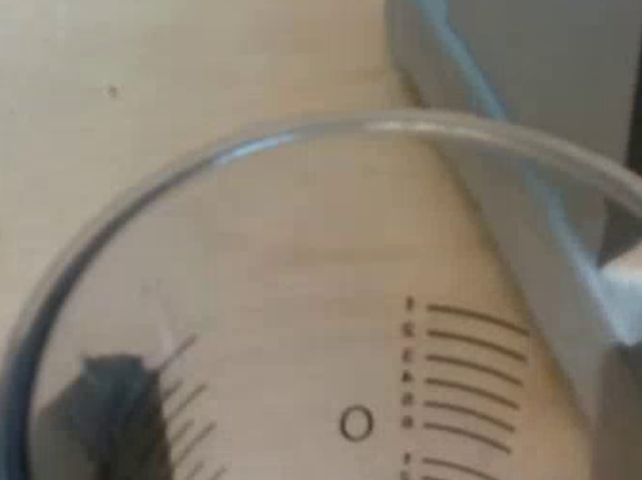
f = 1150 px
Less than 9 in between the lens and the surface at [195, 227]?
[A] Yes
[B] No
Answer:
A
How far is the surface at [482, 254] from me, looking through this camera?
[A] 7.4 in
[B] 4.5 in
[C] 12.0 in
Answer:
B
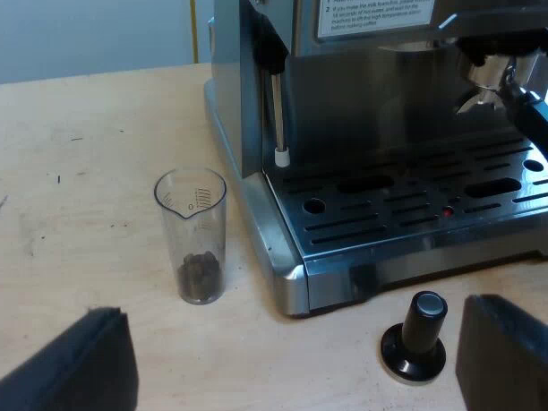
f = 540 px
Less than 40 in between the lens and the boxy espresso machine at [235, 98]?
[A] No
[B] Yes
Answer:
B
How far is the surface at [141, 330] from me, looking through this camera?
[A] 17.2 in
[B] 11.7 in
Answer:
A
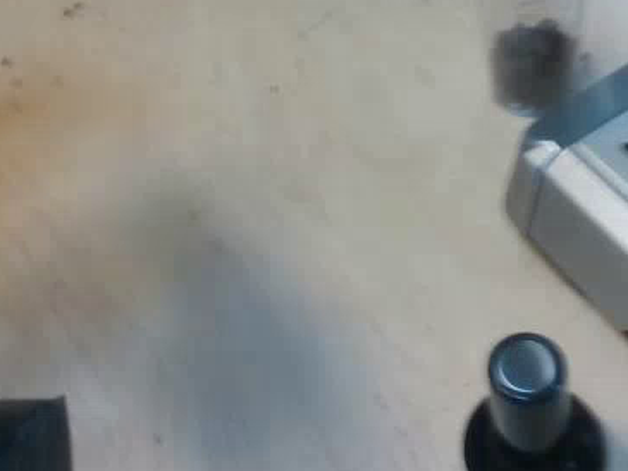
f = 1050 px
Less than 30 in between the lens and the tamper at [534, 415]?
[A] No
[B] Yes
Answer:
B
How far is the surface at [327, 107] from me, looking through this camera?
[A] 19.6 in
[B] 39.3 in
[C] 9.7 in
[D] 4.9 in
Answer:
A
